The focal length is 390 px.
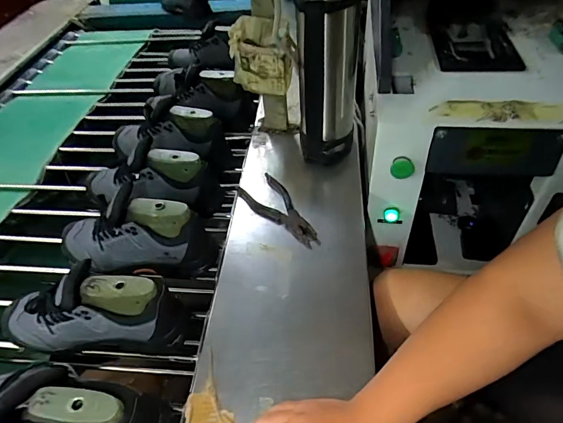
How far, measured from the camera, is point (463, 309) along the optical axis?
0.402 meters

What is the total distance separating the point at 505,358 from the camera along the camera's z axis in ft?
1.267

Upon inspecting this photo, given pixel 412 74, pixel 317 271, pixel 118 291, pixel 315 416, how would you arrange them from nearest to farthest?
pixel 315 416, pixel 118 291, pixel 317 271, pixel 412 74

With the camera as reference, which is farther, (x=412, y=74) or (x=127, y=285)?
(x=412, y=74)

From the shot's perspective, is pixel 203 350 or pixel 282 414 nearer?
pixel 282 414

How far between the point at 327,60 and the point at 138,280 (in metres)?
0.472

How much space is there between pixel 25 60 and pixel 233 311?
1.354 m

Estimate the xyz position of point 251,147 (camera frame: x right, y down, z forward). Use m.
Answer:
(-0.068, -0.147, 0.890)

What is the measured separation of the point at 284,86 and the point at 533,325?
1.935 ft

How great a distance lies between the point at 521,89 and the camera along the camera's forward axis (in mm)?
689

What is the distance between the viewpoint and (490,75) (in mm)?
732

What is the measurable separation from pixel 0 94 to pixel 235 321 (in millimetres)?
1199

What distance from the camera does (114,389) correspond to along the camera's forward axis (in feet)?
1.536

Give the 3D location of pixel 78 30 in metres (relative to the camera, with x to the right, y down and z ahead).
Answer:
(-0.858, -0.766, 1.646)

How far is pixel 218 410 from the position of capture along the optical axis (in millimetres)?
492

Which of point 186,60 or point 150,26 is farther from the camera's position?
point 150,26

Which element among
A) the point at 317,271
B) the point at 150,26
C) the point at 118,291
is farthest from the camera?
the point at 150,26

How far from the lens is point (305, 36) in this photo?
669 millimetres

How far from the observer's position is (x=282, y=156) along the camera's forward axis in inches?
34.71

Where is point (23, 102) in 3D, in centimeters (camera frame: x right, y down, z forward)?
(-81.4, -34.4, 122.5)

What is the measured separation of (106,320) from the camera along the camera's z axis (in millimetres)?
534

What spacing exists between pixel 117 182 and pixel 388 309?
1.810ft

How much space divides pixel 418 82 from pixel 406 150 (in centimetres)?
16.6
